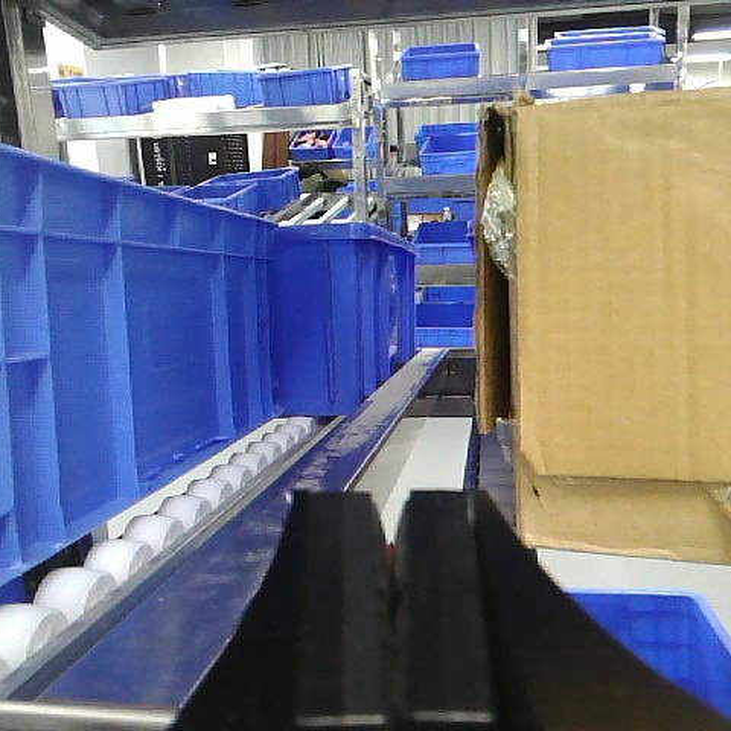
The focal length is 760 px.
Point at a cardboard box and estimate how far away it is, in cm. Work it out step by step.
Location: (686, 354)
Edge pixels: (676, 93), (676, 558)
Size in pixels = 558 - 93 = 465 px
Physical size ≈ 19.5 cm
Distance from the camera = focal length * physical size / size in pixels = 760 * 19.5 / 465 = 31.9 cm
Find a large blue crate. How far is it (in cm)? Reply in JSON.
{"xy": [672, 631], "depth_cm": 102.6}
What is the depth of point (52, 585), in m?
0.315
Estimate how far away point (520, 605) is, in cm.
8.3
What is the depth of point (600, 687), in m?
0.069
